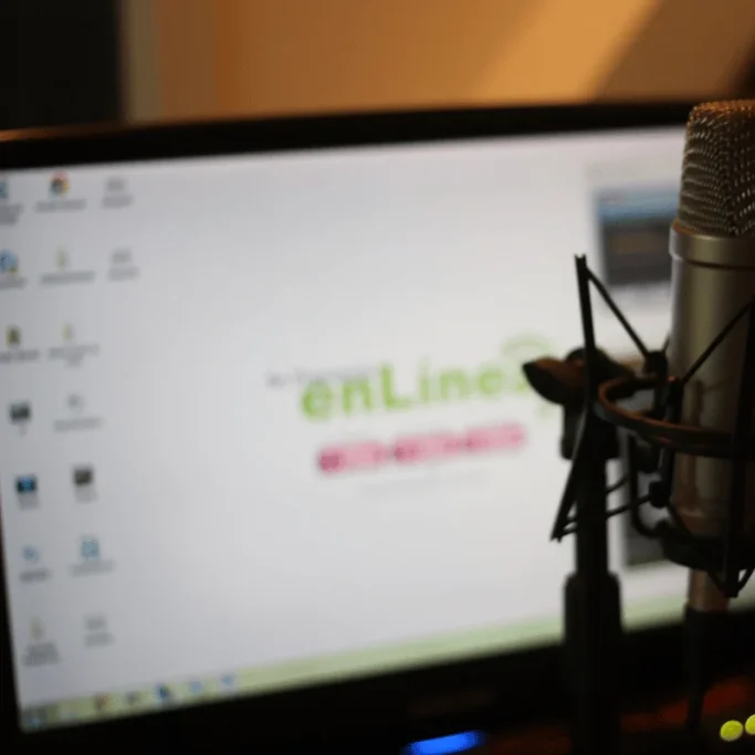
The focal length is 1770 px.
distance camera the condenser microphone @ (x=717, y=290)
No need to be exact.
Close to 72 cm.
